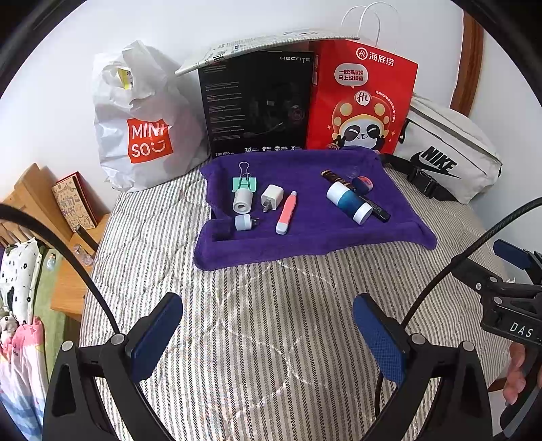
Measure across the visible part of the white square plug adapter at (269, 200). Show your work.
Real size ≈ 4.7 cm
Endpoints: (264, 211), (278, 185)
Apparent size = √((278 - 264)² + (211 - 185)²) = 30 px
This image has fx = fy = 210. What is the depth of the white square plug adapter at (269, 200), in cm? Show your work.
Distance from the camera = focal length × real size / apparent size = 210 × 4.7 / 30 = 32.9 cm
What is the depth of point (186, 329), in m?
0.229
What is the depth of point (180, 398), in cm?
17.6
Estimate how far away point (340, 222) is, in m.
0.320
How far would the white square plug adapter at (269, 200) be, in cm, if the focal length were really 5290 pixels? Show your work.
Distance from the camera = focal length × real size / apparent size = 5290 × 4.7 / 30 = 828.8 cm
